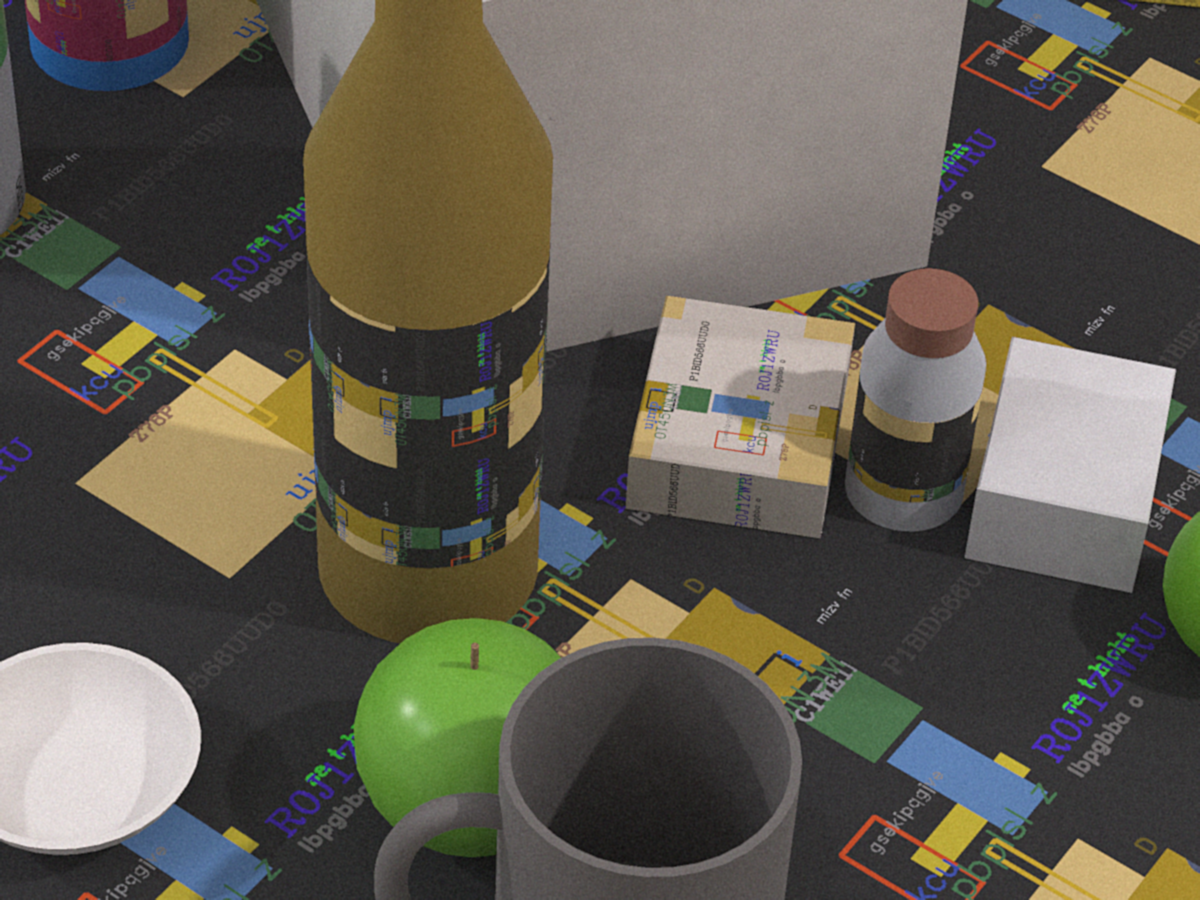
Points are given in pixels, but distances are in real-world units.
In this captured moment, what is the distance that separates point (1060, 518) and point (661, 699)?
199 millimetres

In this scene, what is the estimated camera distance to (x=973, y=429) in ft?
3.73

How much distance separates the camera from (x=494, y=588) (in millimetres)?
1102

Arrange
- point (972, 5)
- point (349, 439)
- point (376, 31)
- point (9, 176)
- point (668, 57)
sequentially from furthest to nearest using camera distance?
point (972, 5)
point (9, 176)
point (668, 57)
point (349, 439)
point (376, 31)

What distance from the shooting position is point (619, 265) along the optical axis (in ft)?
3.91

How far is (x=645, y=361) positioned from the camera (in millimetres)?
1209

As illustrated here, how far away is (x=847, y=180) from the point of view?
3.939ft

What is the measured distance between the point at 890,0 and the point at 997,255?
0.484 ft

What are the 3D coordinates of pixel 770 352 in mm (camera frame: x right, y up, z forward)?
(61, 35, 1174)

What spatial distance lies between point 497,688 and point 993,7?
472mm

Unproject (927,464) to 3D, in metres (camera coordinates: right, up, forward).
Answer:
(0.113, -0.005, 1.131)

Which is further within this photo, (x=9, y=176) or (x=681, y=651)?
(x=9, y=176)

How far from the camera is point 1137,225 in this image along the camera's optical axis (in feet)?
4.17

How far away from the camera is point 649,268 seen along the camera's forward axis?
3.929 feet

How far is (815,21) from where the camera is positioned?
1138 millimetres

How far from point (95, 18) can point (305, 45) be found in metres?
0.08

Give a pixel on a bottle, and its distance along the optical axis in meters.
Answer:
(917, 404), 1.110 meters
